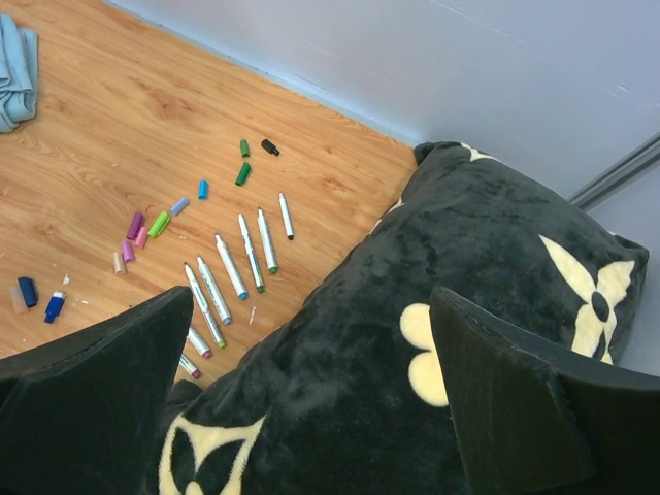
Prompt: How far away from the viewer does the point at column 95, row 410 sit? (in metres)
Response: ~0.088 m

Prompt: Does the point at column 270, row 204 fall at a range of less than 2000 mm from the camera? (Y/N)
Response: Y

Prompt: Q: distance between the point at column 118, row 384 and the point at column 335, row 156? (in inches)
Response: ~25.2 in

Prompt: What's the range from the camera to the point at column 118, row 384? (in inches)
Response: ~3.8 in

